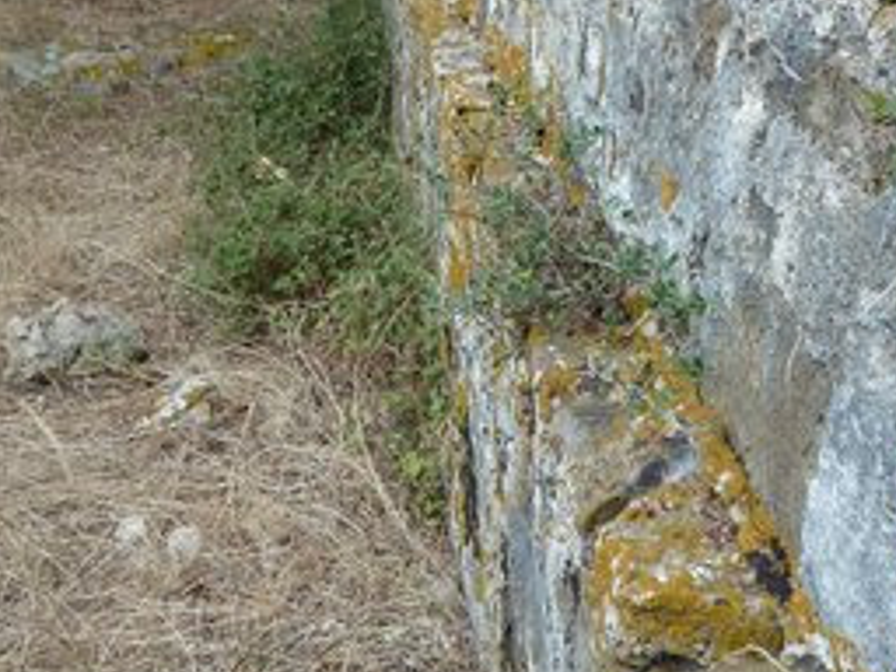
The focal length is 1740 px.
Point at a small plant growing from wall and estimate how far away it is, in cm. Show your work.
Location: (568, 246)
Edges: (502, 103), (691, 369)
Apparent size = sqrt((691 - 502)^2 + (369 - 103)^2) = 326 px
True size: about 43.3 cm
Distance from the camera = focal length * true size / apparent size = 1740 * 43.3 / 326 = 231.1 cm
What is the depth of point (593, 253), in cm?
229.0
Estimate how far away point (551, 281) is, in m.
2.312
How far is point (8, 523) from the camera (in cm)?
304.1
